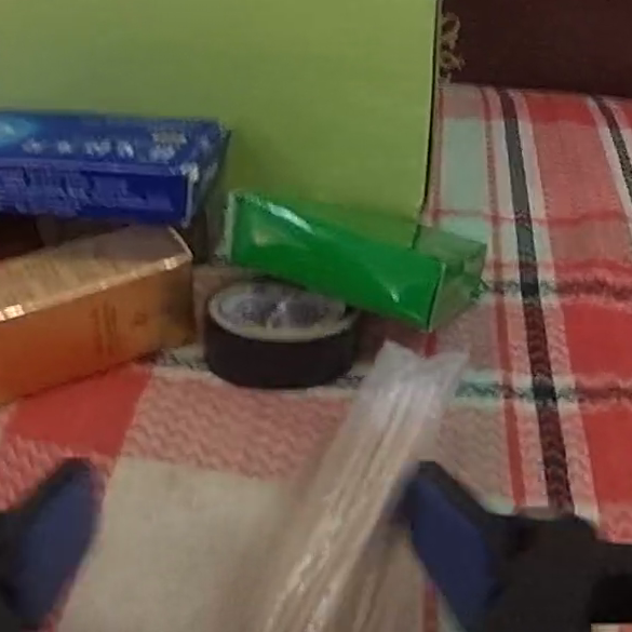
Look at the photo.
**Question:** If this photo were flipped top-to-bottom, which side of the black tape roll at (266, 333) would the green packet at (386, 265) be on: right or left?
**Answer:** right

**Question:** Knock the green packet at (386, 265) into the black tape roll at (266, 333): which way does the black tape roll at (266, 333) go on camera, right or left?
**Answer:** left

